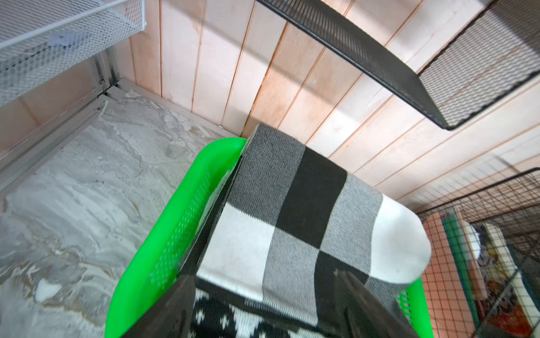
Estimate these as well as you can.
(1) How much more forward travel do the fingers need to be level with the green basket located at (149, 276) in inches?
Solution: approx. 2.1 in
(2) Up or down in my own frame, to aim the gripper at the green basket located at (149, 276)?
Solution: down
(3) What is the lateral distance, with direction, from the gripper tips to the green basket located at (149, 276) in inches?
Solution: left 4.2 in
